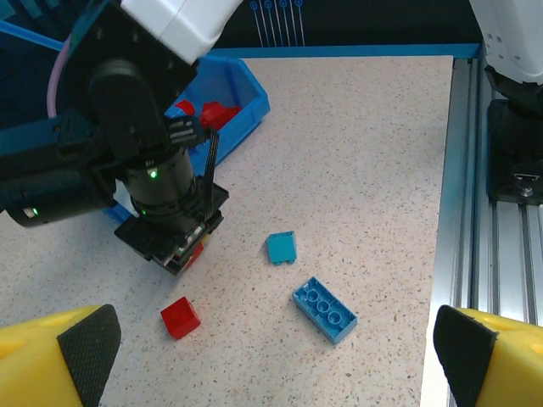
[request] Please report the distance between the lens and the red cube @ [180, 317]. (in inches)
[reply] Approx. 14.1 in
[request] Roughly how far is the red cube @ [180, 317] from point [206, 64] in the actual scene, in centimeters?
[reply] Approx. 43.7 cm
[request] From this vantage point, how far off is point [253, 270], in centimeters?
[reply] Approx. 40.5 cm
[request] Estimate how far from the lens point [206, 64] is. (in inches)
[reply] Approx. 23.1 in
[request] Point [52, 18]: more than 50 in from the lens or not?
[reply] No
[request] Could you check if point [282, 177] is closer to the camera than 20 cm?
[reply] No
